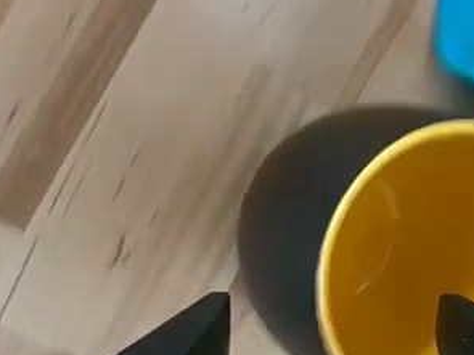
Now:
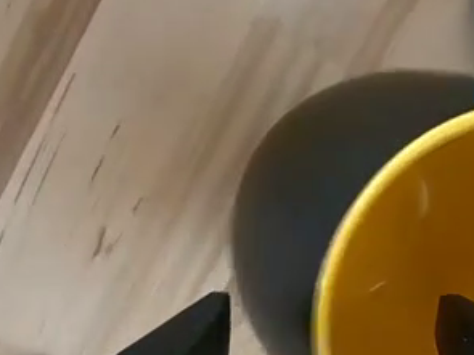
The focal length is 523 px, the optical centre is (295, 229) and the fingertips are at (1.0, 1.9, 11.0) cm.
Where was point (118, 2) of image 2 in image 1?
[141, 52]
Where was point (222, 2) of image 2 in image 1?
[226, 52]
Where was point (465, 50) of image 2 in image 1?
[425, 93]
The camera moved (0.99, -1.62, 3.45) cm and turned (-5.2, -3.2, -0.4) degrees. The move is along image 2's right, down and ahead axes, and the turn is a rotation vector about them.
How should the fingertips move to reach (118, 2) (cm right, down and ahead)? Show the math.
Same point in image 1: (141, 52)
Lens distortion: small
With the camera's turn undone = (141, 52) rotated by (5.2, 3.2, 0.4) degrees = (169, -1)
Shift in x = 169 - 118 = 51 px
Pixels from centre = 169 - 295 = -126 px
Depth = (focal length * move right - pixels from centre * move ahead) / shift = (523 * 0.99 - (-126) * 3.45) / 51 = (517.77 - (-434.7)) / 51 = 952.47 / 51 = 18.7 cm
Right of the camera = (x - centre x) * depth / focal length = (118 - 295) * 18.7 / 523 = -6.3 cm
Down from the camera = (y - centre y) * depth / focal length = (2 - 229) * 18.7 / 523 = -8.1 cm
Offset = (right, down, depth) - fingertips = (-6.3, -8.1, 18.7) - (1.0, 1.9, 11.0) = (-7.3, -10.0, 7.7) cm
Between the fingers? no
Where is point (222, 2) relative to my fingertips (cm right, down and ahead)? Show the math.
Same point in image 1: (226, 52)
Lens distortion: small
With the camera's turn undone = (226, 52) rotated by (5.2, 3.2, 0.4) degrees = (255, -2)
Shift in x = 255 - 222 = 33 px
Pixels from centre = 255 - 295 = -40 px
Depth = (focal length * move right - pixels from centre * move ahead) / shift = (523 * 0.99 - (-40) * 3.45) / 33 = (517.77 - (-138)) / 33 = 655.77 / 33 = 19.9 cm
Right of the camera = (x - centre x) * depth / focal length = (222 - 295) * 19.9 / 523 = -2.8 cm
Down from the camera = (y - centre y) * depth / focal length = (2 - 229) * 19.9 / 523 = -8.6 cm
Offset = (right, down, depth) - fingertips = (-2.8, -8.6, 19.9) - (1.0, 1.9, 11.0) = (-3.8, -10.5, 8.9) cm
Between the fingers? no
